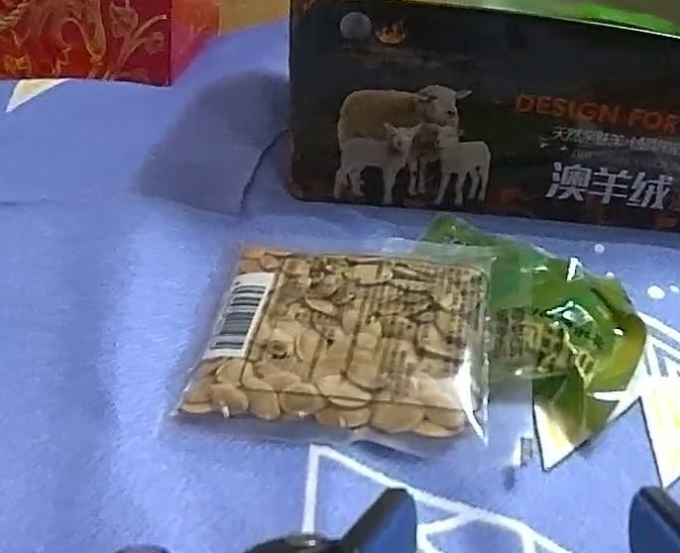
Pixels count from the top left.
Operator: What depth does the camera see the green packet at?
Robot: Roughly 217mm
Operator: what depth is the spot at pixel (677, 153) at
Robot: Roughly 263mm
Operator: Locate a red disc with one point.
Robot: No red disc in view
